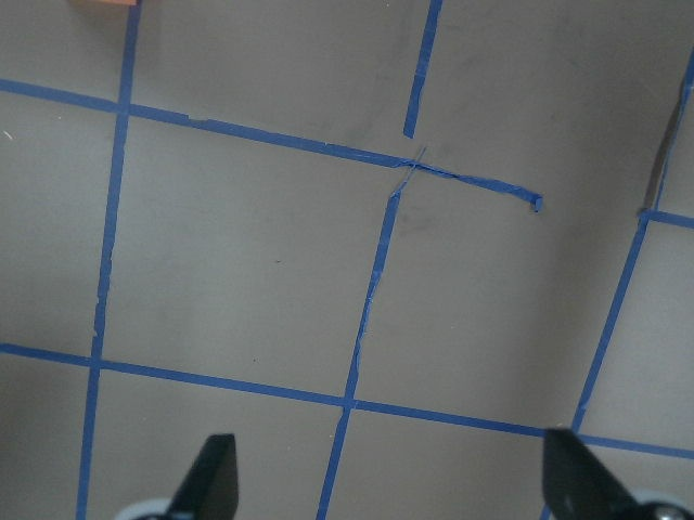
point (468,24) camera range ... 42.5 cm
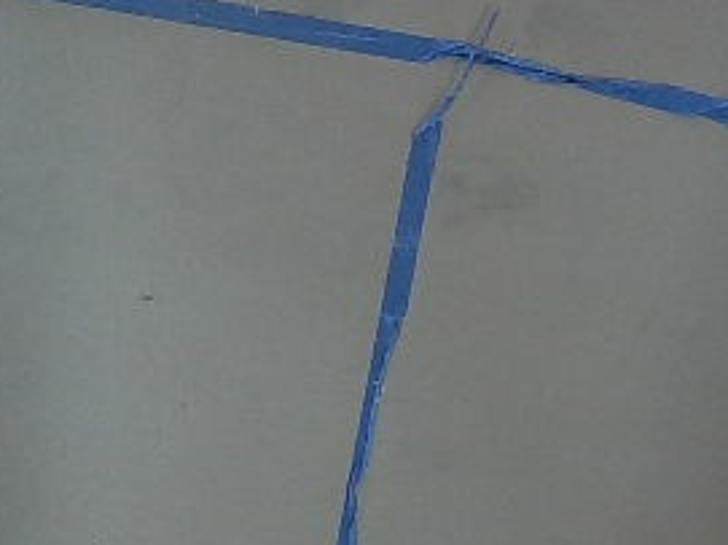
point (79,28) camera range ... 44.9 cm
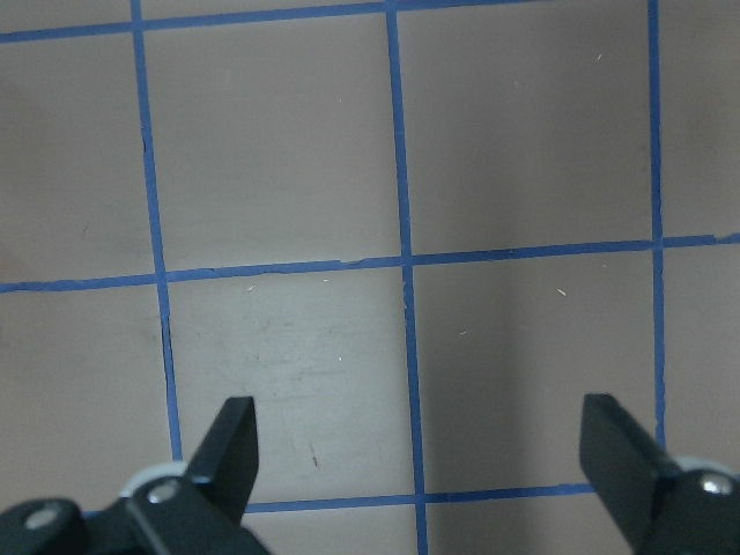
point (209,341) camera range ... 53.3 cm
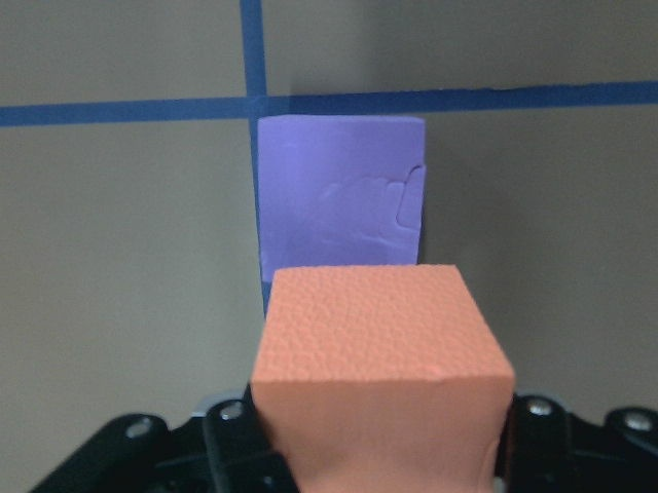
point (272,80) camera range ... 22.3 cm
